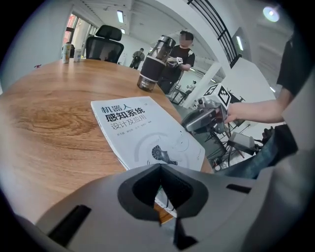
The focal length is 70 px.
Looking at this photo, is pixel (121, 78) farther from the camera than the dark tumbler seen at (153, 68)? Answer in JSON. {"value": true}
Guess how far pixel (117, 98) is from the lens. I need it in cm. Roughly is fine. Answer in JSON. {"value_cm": 20}
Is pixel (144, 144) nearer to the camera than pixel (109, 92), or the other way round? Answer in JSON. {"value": "pixel (144, 144)"}
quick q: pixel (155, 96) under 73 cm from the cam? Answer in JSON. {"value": true}
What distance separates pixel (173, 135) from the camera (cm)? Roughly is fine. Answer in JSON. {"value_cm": 18}
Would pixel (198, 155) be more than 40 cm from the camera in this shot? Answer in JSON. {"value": false}
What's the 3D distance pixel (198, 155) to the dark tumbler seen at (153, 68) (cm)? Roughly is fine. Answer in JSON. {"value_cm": 34}
